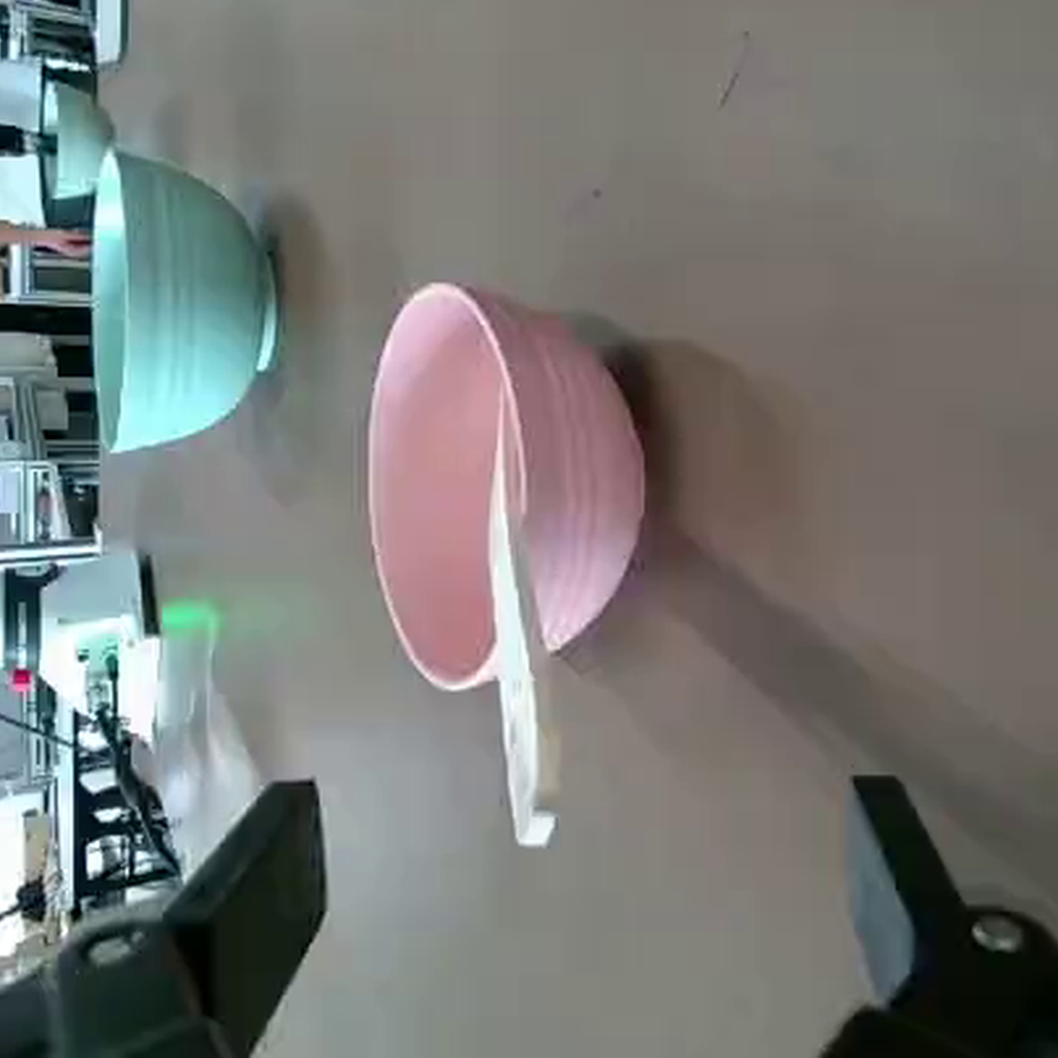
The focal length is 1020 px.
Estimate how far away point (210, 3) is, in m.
0.871
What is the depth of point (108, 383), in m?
0.728
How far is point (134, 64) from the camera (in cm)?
126.7
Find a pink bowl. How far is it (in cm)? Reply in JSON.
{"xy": [467, 349], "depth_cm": 33.3}
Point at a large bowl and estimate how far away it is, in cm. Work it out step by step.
Pixel: (182, 273)
Edge pixels: (184, 174), (184, 436)
Apparent span = 436 − 174 = 262 px
Real span ≈ 16.6 cm
Distance = focal length × real span ÷ apparent span = 1020 × 16.6 ÷ 262 = 64.6 cm
